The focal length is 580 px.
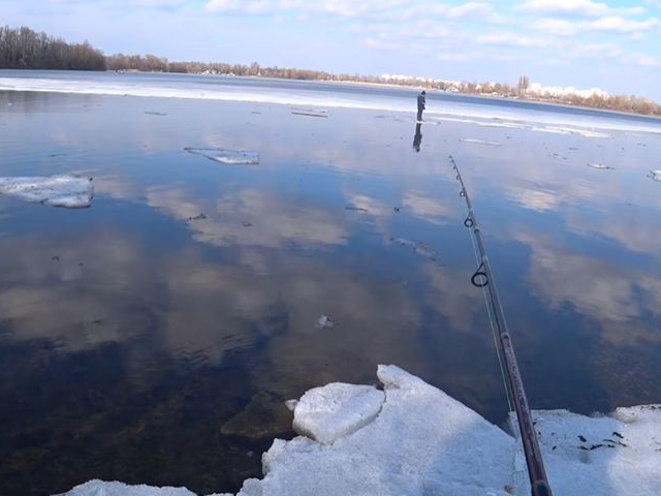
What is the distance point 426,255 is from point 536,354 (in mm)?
2723

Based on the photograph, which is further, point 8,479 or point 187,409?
point 187,409

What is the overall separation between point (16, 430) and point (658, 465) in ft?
14.0

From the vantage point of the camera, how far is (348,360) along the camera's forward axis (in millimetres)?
5099

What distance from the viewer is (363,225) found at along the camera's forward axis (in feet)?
30.0

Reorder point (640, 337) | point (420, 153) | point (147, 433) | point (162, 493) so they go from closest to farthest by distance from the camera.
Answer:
point (162, 493), point (147, 433), point (640, 337), point (420, 153)

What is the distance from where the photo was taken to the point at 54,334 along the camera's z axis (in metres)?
5.13

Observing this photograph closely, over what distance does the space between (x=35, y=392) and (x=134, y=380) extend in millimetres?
682

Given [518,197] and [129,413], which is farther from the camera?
[518,197]

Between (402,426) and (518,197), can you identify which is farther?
(518,197)

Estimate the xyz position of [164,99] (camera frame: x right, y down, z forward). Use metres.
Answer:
(-9.00, -8.06, 31.90)

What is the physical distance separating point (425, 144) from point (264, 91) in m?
33.1

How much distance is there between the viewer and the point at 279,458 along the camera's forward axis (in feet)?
12.1

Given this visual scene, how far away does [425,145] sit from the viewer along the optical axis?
20228mm

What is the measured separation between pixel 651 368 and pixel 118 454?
4.73 meters

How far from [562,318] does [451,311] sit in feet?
4.09

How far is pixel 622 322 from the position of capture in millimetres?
6460

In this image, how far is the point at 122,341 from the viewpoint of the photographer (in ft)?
16.8

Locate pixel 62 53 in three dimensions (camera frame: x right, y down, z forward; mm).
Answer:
(-30158, -21925, 66317)

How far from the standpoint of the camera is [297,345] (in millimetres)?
5266

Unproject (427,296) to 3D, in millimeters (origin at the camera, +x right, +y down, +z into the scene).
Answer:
(1104, 548, 6629)

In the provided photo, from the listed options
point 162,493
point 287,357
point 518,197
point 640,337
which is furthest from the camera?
point 518,197

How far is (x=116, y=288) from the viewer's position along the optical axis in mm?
6142
